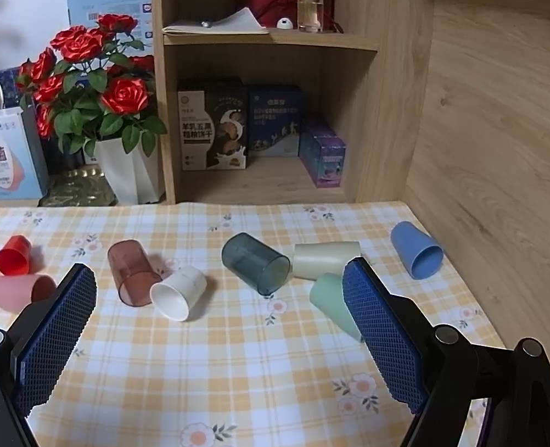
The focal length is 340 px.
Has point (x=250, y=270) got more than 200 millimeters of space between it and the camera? Yes.
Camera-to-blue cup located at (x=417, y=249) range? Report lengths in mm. 546 millimeters.
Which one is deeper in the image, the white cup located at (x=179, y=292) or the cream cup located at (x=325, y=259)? The cream cup.
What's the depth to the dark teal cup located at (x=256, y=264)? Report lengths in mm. 493 millimeters.
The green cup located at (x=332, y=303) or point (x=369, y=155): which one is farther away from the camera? Point (x=369, y=155).
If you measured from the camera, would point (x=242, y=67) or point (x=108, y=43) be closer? Point (x=108, y=43).
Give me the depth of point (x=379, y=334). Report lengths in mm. 93 millimeters.
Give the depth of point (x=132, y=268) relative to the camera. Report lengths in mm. 446 millimeters.
